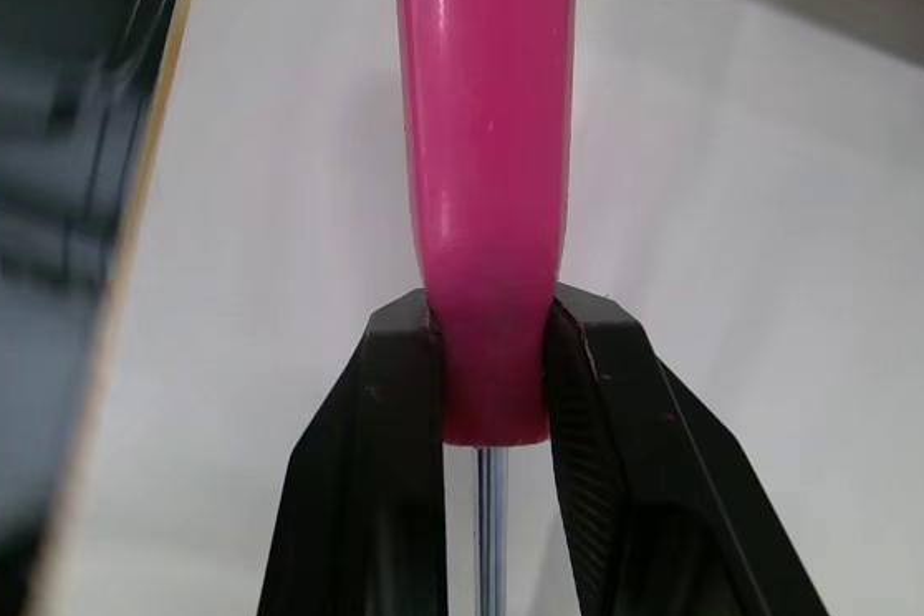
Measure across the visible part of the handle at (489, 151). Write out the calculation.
True size ≈ 2.0 cm
Endpoints: (409, 151), (568, 151)
Apparent size = 568 − 409 = 159 px
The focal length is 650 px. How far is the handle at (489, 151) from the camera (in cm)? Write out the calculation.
Depth = focal length × true size / apparent size = 650 × 2.0 / 159 = 8.2 cm
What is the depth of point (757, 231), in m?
0.13
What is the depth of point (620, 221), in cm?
12.9
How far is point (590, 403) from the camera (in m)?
0.07
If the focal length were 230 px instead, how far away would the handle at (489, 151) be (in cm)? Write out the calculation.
Depth = focal length × true size / apparent size = 230 × 2.0 / 159 = 2.9 cm
